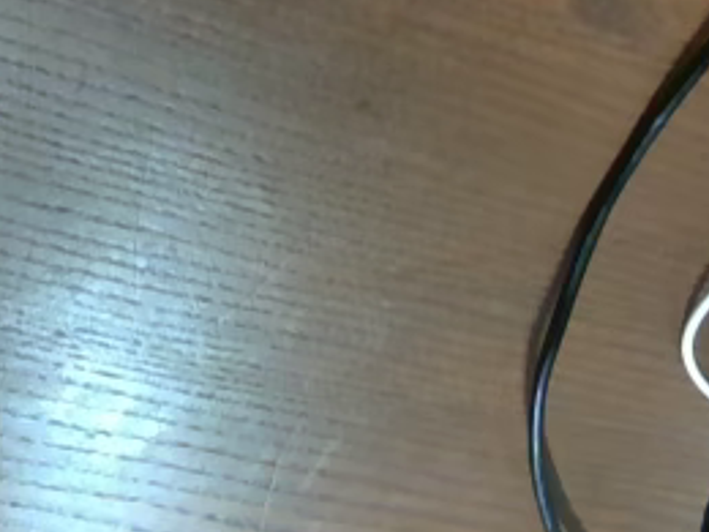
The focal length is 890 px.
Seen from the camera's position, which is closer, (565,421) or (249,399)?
(249,399)

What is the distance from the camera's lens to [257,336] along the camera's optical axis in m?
0.228

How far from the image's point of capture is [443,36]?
19.8cm

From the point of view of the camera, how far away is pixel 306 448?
25.1 centimetres

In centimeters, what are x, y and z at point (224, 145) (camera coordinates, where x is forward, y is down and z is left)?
(19.9, -2.7, 3.0)

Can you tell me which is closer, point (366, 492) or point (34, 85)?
point (34, 85)

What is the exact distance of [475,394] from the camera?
0.837 feet

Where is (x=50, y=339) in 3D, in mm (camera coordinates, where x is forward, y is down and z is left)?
(215, 18, 75)

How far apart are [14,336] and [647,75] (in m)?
0.166

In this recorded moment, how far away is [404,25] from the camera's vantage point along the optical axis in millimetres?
194

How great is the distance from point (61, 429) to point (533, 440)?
13.4 centimetres

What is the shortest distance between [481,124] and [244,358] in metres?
0.085

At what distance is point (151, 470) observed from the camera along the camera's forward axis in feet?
0.796

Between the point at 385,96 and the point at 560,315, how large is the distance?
0.083m

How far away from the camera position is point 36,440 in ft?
0.752

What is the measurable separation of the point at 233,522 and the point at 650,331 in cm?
13.1

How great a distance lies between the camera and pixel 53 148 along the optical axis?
0.190 metres

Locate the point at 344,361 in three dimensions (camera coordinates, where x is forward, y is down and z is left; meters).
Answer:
(0.239, 0.025, 0.003)

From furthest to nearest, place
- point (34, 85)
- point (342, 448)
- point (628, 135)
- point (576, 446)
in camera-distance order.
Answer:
point (576, 446) > point (342, 448) > point (628, 135) > point (34, 85)

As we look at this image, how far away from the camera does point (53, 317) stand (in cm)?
21.2

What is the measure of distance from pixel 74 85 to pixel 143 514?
0.413 ft

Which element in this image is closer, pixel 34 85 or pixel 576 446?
pixel 34 85

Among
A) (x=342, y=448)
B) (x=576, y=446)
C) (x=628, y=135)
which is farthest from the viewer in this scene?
(x=576, y=446)
